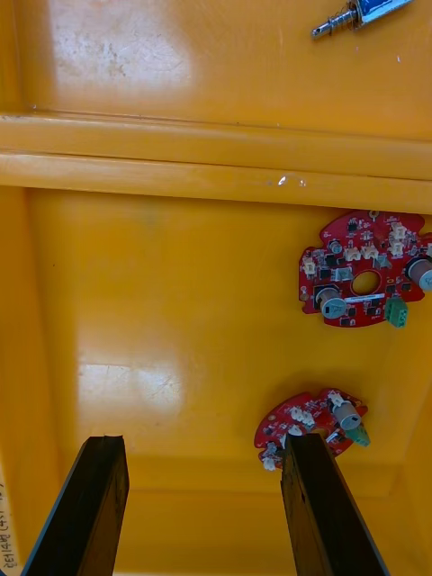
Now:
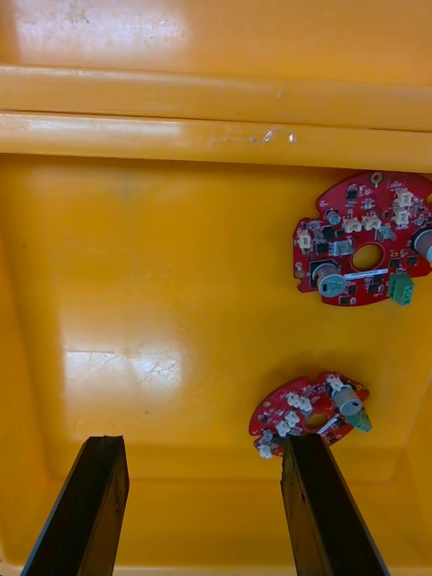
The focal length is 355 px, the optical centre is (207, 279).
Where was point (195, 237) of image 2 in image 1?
[210, 261]
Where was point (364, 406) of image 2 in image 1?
[363, 421]
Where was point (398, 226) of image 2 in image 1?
[393, 256]
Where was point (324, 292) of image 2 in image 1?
[326, 313]
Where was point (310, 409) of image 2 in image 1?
[312, 423]
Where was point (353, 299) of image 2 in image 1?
[352, 320]
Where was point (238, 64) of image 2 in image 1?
[254, 112]
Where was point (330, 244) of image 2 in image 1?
[332, 270]
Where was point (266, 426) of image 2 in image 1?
[271, 438]
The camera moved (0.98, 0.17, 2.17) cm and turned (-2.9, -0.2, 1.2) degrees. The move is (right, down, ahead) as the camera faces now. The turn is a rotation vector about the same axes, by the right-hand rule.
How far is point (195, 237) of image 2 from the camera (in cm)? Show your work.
Match in image 1: (210, 261)
Lens distortion: small
With the camera's turn undone = (210, 261) rotated by (2.9, 0.2, -1.2) degrees = (211, 243)
Disparity in x = 211 - 195 = 16 px
Pixels from centre = 211 - 207 = 4 px
Depth = (focal length * move right - pixels from centre * move ahead) / disparity = (355 * 0.98 - 4 * 2.17) / 16 = (347.9 - 8.68) / 16 = 339.22 / 16 = 21.2 cm
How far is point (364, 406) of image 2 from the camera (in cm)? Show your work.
Match in image 1: (363, 421)
Lens distortion: small
With the camera's turn undone = (363, 421) rotated by (2.9, 0.2, -1.2) degrees = (364, 398)
Disparity in y = 398 - 406 = -8 px, too small to triangulate
Depth: about 27.5 cm
